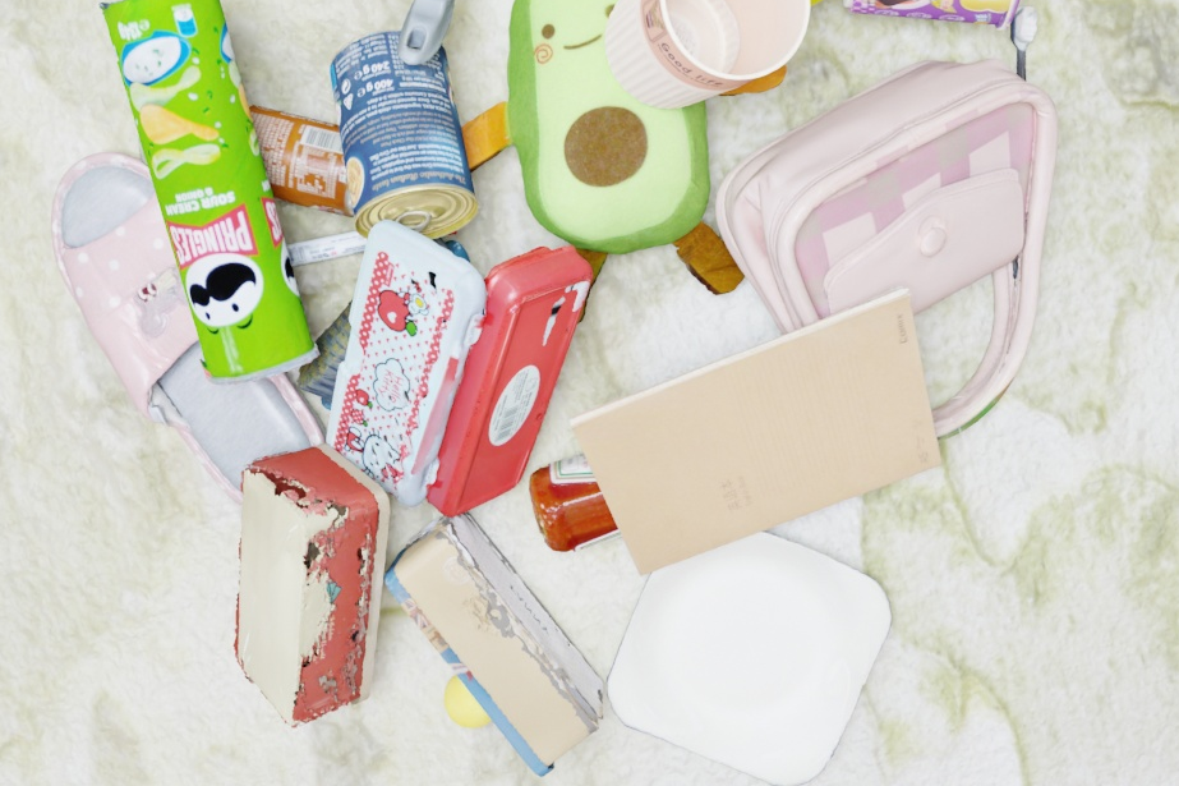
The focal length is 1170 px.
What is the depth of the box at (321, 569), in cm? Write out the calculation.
Edge pixels: (318, 446), (305, 723)
True size ≈ 17.9 cm
Apparent size = √((318 - 305)² + (723 - 446)²) = 277 px
Depth = focal length · true size / apparent size = 1170 · 17.9 / 277 = 75.6 cm
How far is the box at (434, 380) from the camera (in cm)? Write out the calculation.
Edge pixels: (510, 259), (454, 515)
True size ≈ 16.4 cm
Apparent size = √((510 - 454)² + (515 - 259)²) = 262 px
Depth = focal length · true size / apparent size = 1170 · 16.4 / 262 = 73.2 cm
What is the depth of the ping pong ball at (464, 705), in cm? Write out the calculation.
Edge pixels: (448, 681), (483, 727)
True size ≈ 4.0 cm
Apparent size = √((483 - 448)² + (727 - 681)²) = 58 px
Depth = focal length · true size / apparent size = 1170 · 4.0 / 58 = 80.7 cm
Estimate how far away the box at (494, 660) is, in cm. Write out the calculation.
Edge pixels: (417, 537), (580, 742)
True size ≈ 17.5 cm
Apparent size = √((580 - 417)² + (742 - 537)²) = 262 px
Depth = focal length · true size / apparent size = 1170 · 17.5 / 262 = 78.1 cm
